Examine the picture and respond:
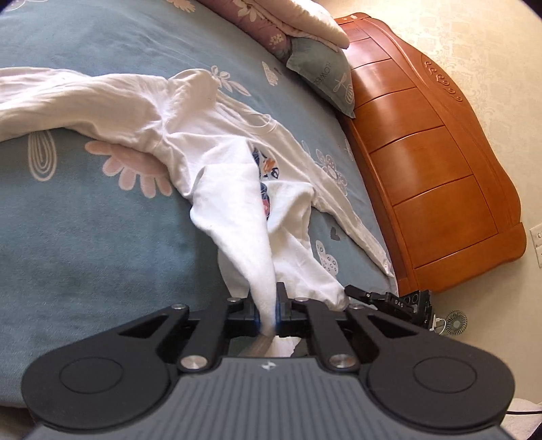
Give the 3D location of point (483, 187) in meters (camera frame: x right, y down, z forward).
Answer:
(0.865, -0.164, 0.728)

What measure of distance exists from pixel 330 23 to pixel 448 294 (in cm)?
123.2

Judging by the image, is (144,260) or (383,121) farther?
(383,121)

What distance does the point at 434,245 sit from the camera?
786mm

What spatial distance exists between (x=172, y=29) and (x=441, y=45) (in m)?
1.493

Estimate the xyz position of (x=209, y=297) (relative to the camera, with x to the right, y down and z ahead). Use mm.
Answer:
(-64, 75, 265)

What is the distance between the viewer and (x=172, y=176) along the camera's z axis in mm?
282

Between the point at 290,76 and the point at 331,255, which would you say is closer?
the point at 331,255

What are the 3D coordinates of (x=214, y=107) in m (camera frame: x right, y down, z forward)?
(-0.096, -0.216, 0.408)

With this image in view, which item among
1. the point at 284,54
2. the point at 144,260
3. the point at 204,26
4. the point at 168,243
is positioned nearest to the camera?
the point at 144,260

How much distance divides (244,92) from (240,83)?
1.26 inches

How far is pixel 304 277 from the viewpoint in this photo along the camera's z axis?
37.4 centimetres

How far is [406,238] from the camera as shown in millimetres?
853

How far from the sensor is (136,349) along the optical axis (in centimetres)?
6.1

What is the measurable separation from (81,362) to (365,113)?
1.262m

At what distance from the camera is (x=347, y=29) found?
3.997 ft

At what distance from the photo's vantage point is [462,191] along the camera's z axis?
0.769 meters

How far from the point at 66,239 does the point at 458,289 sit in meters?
1.109

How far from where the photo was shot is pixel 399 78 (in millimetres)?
991

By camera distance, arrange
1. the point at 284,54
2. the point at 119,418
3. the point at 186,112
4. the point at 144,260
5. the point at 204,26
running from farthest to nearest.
the point at 284,54 → the point at 204,26 → the point at 186,112 → the point at 144,260 → the point at 119,418

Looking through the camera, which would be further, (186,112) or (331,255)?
(331,255)

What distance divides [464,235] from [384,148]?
19.53 inches

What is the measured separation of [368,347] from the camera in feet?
0.226
